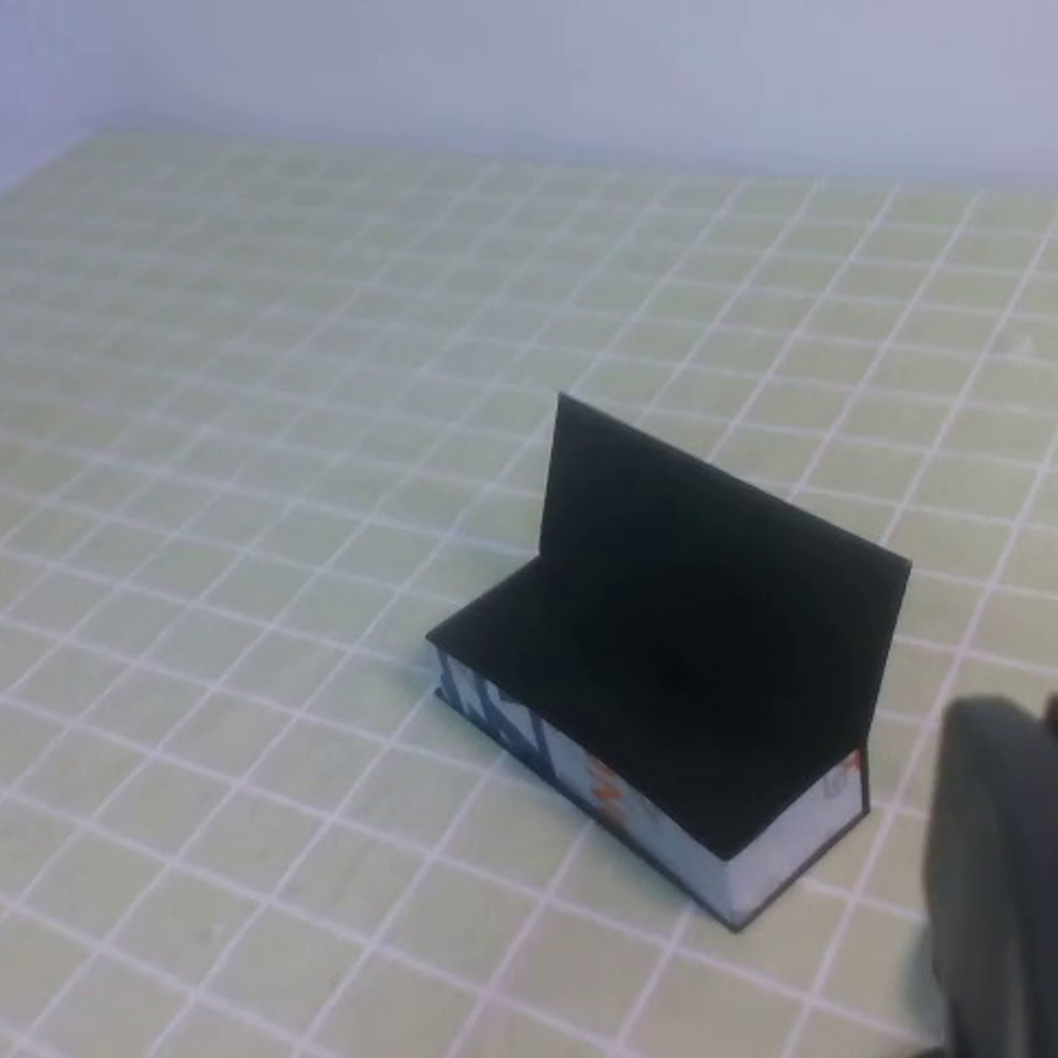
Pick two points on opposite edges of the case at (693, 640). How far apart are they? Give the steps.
Physical span ~ 12.9 cm
Edges: (596, 816), (774, 496)
Span in pixels = sqrt((774 - 596)**2 + (816 - 496)**2) = 366 px
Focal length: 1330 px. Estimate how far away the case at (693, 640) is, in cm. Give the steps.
Distance from the camera = focal length * physical span / span in pixels = 1330 * 12.9 / 366 = 46.9 cm
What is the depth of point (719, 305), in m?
0.737
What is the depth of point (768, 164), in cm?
83.4
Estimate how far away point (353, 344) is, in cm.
78.4
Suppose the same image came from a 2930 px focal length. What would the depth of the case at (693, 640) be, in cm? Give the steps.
Distance from the camera = focal length * physical span / span in pixels = 2930 * 12.9 / 366 = 103.3 cm
